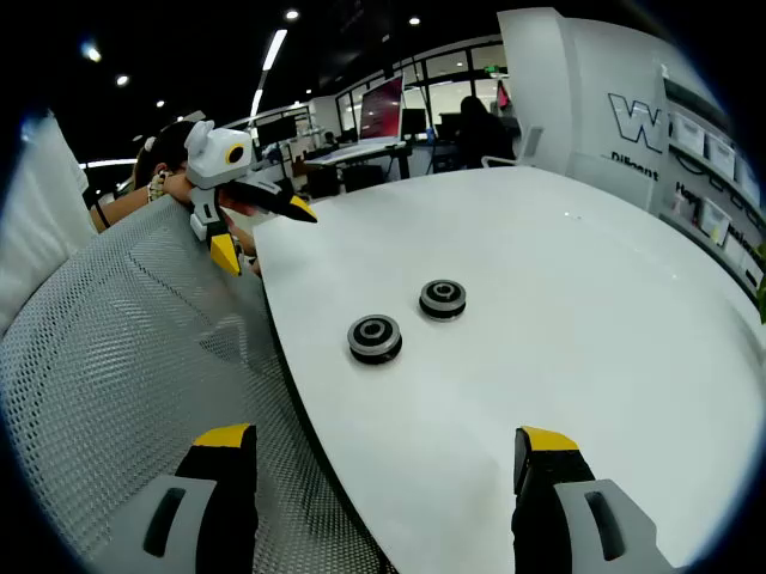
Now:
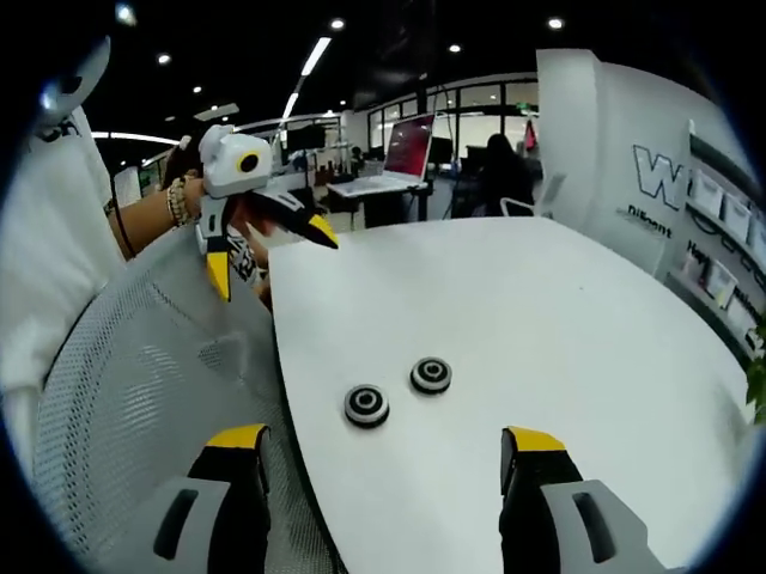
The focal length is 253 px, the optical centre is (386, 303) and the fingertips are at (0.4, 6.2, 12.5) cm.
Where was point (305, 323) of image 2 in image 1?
[297, 277]
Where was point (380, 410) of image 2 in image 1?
[389, 340]
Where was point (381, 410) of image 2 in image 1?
[392, 340]
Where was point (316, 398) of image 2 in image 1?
[316, 340]
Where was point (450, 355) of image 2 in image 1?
[459, 279]
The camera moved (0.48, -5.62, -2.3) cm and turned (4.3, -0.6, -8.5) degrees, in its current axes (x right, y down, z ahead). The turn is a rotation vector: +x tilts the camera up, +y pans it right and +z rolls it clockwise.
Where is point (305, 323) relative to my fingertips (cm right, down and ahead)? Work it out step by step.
Same point in image 1: (297, 277)
Lens distortion: too large to triangulate
Depth ≈ 34.6 cm
Right of the camera ≈ -11.4 cm
Down from the camera ≈ 2.8 cm
From the fingertips = (right, down, depth) - fingertips = (-11.4, 2.8, 34.6) - (0.4, 6.2, 12.5) = (-11.8, -3.4, 22.1) cm
If I closed now, would that point be between the fingertips? no
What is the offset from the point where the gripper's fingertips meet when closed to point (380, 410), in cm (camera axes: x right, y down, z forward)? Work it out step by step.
Same point in image 1: (389, 340)
Lens distortion: too large to triangulate
Depth ≈ 21.8 cm
Right of the camera ≈ -0.6 cm
Down from the camera ≈ 9.8 cm
From the fingertips = (right, down, depth) - fingertips = (-0.6, 9.8, 21.8) - (0.4, 6.2, 12.5) = (-1.0, 3.6, 9.3) cm
If I closed now, would that point be between the fingertips? no
